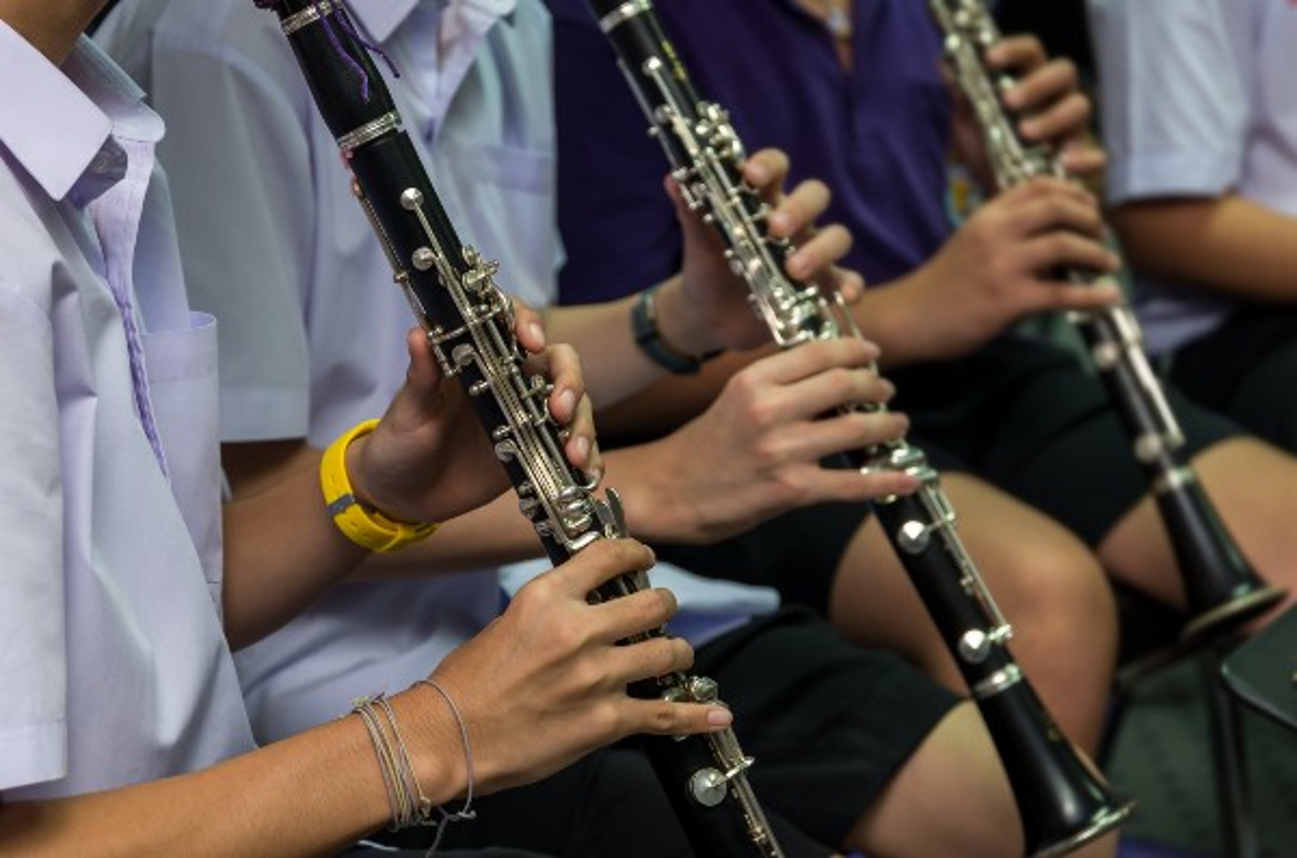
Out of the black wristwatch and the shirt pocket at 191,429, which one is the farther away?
The black wristwatch
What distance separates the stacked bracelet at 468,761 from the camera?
1.30 meters
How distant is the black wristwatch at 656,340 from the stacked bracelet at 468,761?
0.50 meters
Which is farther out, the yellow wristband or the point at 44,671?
The yellow wristband
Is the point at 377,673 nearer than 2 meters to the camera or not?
Yes
